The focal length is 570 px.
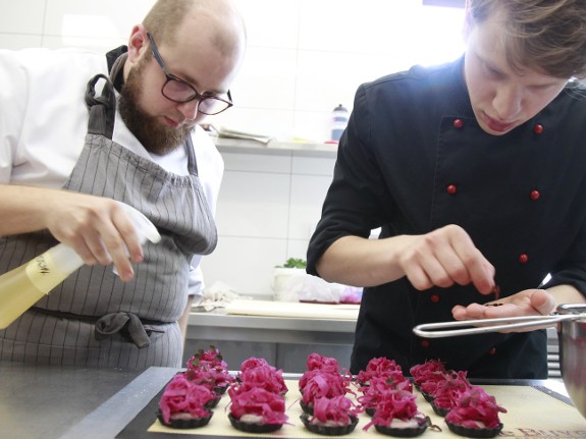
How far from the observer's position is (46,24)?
3.19 m

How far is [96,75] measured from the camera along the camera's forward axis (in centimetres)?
143

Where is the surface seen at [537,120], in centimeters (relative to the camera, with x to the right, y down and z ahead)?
(52, -21, 120)

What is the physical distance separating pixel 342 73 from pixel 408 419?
2.60m

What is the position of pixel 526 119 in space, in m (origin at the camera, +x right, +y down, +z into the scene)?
(0.45, -0.19, 1.07)

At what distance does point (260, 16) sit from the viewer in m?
3.19

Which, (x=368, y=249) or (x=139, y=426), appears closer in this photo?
(x=139, y=426)

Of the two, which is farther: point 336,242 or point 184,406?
point 336,242

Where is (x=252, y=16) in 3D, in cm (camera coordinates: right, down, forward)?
(-22, -113, 319)

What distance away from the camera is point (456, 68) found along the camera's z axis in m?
1.25

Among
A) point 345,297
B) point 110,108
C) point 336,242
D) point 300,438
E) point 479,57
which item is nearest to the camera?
point 300,438

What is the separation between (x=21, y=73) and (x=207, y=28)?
0.44 m

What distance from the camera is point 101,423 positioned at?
794 mm

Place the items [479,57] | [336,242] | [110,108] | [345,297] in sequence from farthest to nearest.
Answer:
1. [345,297]
2. [110,108]
3. [336,242]
4. [479,57]

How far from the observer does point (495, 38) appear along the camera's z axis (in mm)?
929

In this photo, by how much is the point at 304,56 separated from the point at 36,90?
2.05 metres

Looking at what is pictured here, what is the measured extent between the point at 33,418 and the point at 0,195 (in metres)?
0.44

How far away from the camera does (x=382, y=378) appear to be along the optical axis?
98 centimetres

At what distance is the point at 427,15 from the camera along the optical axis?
10.9 ft

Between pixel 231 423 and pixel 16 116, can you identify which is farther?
pixel 16 116

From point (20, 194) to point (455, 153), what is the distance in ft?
2.81

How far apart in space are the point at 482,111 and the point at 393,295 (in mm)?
452

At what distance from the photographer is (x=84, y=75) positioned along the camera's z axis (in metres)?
1.45
